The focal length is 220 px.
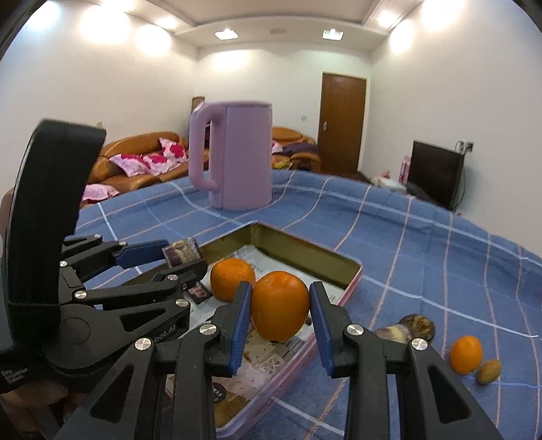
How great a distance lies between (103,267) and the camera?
0.426 ft

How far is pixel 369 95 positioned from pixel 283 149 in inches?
84.52

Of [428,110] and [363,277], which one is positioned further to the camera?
[428,110]

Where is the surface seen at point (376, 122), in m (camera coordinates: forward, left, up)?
(3.180, -1.781, 1.694)

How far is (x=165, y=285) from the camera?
0.115m

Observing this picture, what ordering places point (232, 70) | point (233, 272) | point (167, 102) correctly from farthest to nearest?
1. point (232, 70)
2. point (167, 102)
3. point (233, 272)

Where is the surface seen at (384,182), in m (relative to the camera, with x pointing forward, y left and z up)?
(1.940, -1.117, 0.385)

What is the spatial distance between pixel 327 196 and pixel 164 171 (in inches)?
91.28

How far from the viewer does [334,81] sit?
11.467 feet

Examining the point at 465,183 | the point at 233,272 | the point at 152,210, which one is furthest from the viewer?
the point at 465,183

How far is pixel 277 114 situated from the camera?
3904mm

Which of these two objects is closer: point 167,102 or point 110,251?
point 110,251

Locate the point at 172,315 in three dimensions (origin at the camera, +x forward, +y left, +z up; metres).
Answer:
(0.092, 0.048, -0.046)

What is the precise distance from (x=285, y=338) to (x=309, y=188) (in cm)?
38.1

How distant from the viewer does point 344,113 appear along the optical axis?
3725 millimetres

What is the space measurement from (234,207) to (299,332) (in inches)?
11.57

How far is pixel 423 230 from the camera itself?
311 millimetres

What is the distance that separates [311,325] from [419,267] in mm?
201

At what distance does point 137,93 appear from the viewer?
237.2cm

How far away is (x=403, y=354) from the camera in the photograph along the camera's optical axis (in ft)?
0.190

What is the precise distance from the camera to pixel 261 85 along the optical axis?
146.34 inches

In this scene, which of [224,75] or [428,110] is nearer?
[428,110]

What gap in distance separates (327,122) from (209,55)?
290.0 centimetres
